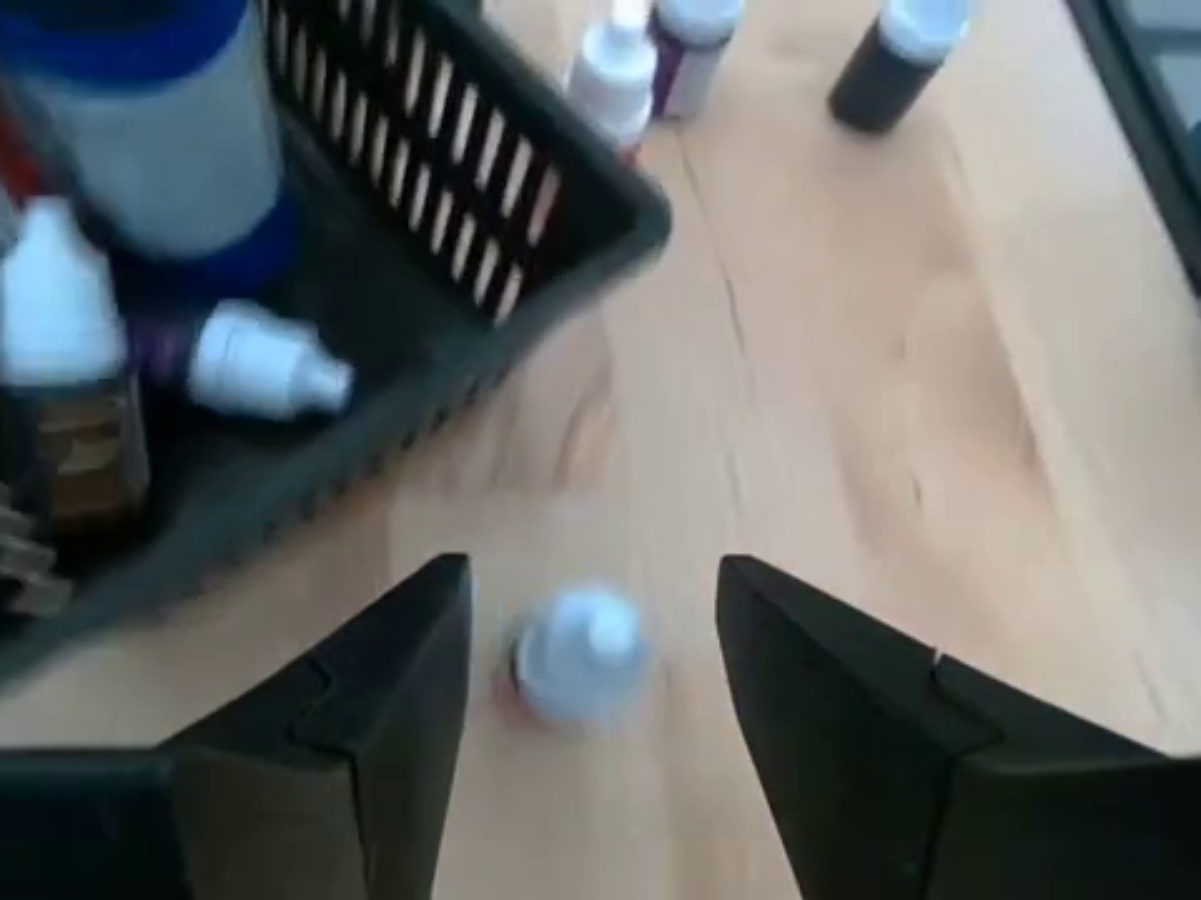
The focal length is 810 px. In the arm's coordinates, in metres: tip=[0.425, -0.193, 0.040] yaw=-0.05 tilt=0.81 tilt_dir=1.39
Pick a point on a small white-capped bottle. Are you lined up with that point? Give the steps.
Small white-capped bottle: at (575, 660)
Where the gripper would land, going straight down: (574, 631)
Gap right in the image ≈ 0.000 m
Gap up in the image ≈ -0.004 m
Image right, in the arm's axes = (cos(yaw), sin(yaw)) = (cos(-0.05), sin(-0.05)) = (0.999, -0.050)
Image up, in the arm's axes = (-sin(yaw), cos(yaw)) = (0.050, 0.999)
Move = gap right × image right + gap up × image up = 0.000 × (0.999, -0.050) + (-0.004) × (0.050, 0.999) = (0.000, -0.004) m
New position = tip + move = (0.425, -0.193) + (0.000, -0.004) = (0.425, -0.197) m
Distance to move = √(0.000² + (-0.004)²) = 0.004 m
Lined up (within 0.02 m)? 0.004 < 0.02, so yes
